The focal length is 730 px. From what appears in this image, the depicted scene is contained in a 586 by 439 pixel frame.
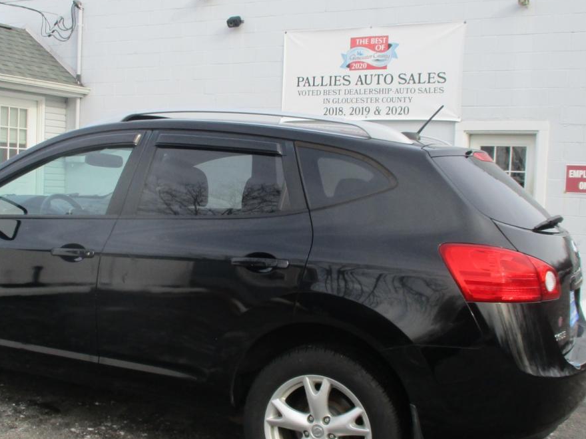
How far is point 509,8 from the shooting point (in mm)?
9322

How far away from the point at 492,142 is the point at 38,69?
289 inches

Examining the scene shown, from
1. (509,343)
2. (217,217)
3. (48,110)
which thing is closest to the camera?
(509,343)

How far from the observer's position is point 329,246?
3.14 metres

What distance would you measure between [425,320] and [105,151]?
1.94m

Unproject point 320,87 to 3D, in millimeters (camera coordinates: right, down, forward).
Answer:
(382, -1858, 10383)

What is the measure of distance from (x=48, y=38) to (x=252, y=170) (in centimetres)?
1063

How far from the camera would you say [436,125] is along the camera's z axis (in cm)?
979

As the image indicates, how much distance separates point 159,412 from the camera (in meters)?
4.35

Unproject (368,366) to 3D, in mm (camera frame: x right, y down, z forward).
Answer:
(315, 616, 3083)

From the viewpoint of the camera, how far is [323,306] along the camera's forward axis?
3085 millimetres

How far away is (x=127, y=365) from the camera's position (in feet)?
11.6

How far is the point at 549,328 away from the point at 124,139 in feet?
7.41

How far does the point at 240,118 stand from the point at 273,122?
14.2 inches

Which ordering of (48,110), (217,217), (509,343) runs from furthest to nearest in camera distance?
(48,110), (217,217), (509,343)

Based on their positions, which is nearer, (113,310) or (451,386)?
(451,386)

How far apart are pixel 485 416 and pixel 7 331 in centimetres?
247

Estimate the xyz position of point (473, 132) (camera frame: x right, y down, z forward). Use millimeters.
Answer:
(2313, -1122, 9584)

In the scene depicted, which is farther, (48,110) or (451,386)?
(48,110)

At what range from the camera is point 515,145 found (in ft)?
31.1

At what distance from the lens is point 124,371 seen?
3.55m

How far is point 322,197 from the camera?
3.28 m

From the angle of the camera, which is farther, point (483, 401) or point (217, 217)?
point (217, 217)
